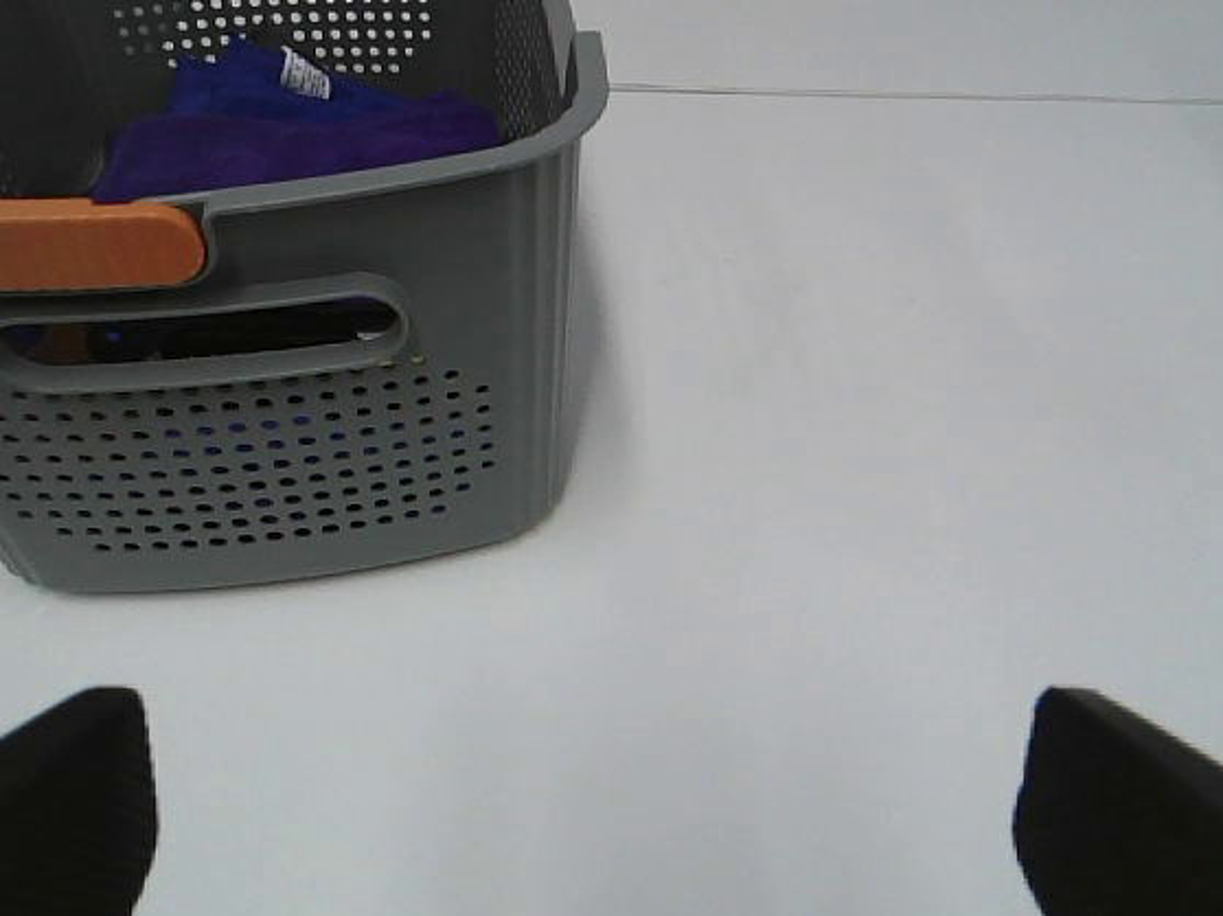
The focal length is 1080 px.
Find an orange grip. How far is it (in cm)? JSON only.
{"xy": [49, 244], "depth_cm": 27.2}
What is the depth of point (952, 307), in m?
0.539
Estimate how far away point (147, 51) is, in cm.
56.3
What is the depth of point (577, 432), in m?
0.483
